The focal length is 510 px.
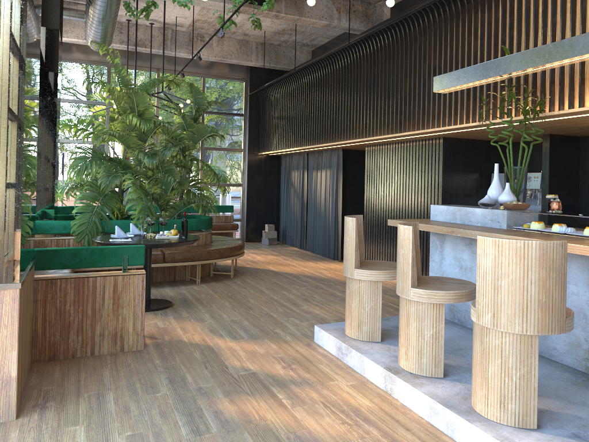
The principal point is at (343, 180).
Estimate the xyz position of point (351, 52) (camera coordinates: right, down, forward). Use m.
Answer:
(0.12, -1.96, 7.80)

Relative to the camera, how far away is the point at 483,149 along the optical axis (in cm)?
696

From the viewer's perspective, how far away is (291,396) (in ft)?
10.9

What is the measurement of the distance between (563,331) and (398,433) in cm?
107

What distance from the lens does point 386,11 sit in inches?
343

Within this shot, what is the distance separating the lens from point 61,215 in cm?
747

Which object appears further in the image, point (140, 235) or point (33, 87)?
point (140, 235)

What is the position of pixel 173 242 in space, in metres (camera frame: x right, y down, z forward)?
(-1.74, 0.64, 5.22)

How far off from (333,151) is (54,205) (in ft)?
15.3

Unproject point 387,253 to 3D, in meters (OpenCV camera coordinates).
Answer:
(0.68, 1.12, 7.79)

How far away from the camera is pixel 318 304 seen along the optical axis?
5.84 metres

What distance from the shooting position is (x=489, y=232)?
12.5 ft

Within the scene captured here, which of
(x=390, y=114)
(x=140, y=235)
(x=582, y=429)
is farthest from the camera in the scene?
(x=390, y=114)

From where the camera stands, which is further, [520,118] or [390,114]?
[390,114]

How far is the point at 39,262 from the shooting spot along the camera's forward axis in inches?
152

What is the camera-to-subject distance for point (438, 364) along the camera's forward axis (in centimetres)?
330

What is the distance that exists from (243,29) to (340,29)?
2674 millimetres

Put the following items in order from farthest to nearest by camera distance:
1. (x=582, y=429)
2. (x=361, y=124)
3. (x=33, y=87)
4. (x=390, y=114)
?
(x=361, y=124) → (x=390, y=114) → (x=33, y=87) → (x=582, y=429)

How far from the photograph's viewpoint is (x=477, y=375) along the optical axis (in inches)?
111

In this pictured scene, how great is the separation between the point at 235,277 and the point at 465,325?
12.8ft

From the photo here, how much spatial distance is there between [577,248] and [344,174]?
6.50 meters

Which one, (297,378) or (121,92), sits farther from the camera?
(121,92)

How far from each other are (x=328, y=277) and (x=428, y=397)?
4.64 metres
